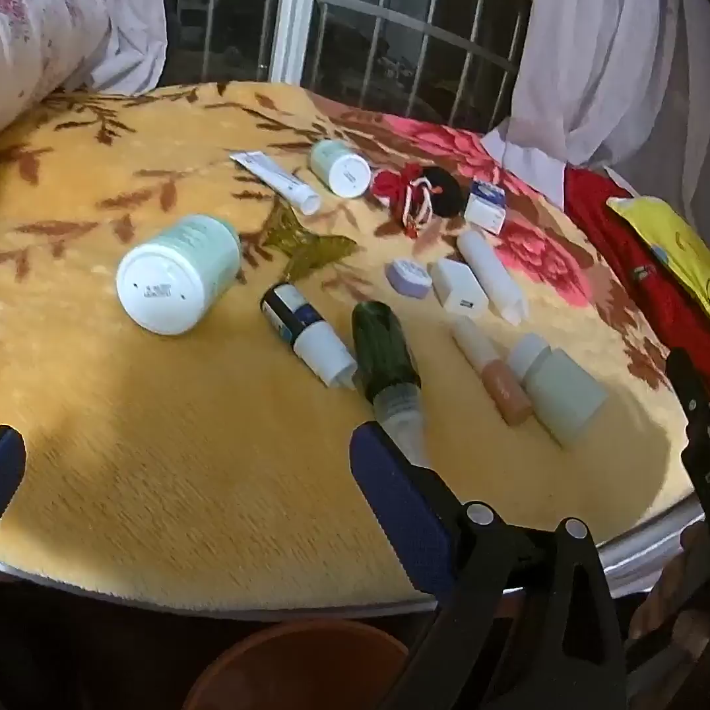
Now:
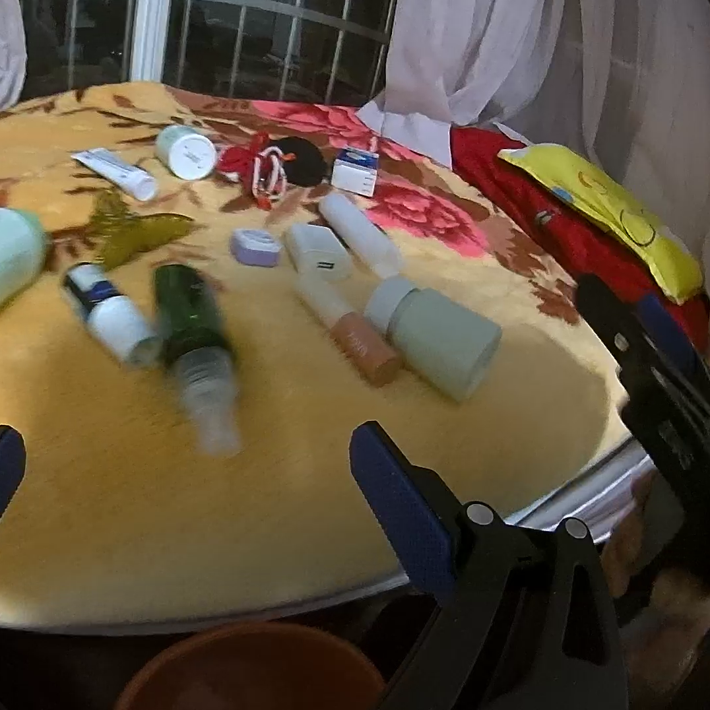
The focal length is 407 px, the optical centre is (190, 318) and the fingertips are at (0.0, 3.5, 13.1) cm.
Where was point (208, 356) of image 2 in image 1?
[409, 391]
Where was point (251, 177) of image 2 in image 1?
[403, 206]
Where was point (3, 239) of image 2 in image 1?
[219, 252]
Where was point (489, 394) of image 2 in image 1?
[588, 444]
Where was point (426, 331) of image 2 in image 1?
[555, 387]
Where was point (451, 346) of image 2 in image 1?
[571, 402]
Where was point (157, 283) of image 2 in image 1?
[355, 315]
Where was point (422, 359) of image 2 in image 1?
[548, 410]
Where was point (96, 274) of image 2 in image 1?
[297, 296]
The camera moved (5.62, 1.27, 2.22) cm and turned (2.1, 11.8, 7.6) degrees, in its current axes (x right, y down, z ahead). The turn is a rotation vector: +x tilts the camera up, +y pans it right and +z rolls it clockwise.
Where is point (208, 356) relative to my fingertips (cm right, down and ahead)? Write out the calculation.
Same point in image 1: (409, 391)
Lens distortion: too large to triangulate
Depth ≈ 14.5 cm
Right of the camera = (x - centre x) * depth / focal length = (208 - 190) * 14.5 / 407 = 0.6 cm
Down from the camera = (y - centre y) * depth / focal length = (356 - 318) * 14.5 / 407 = 1.4 cm
From the fingertips = (right, down, depth) - fingertips = (0.6, 1.4, 14.5) - (0.0, 3.5, 13.1) = (0.6, -2.1, 1.4) cm
Would closing now pinch that exact spot? no
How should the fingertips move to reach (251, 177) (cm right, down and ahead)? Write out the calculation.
Same point in image 1: (403, 206)
Lens distortion: too large to triangulate
Depth ≈ 34.1 cm
Right of the camera ≈ 5.4 cm
Down from the camera ≈ -12.4 cm
From the fingertips = (right, down, depth) - fingertips = (5.4, -12.4, 34.1) - (0.0, 3.5, 13.1) = (5.4, -15.9, 21.0) cm
Would closing now pinch that exact spot? no
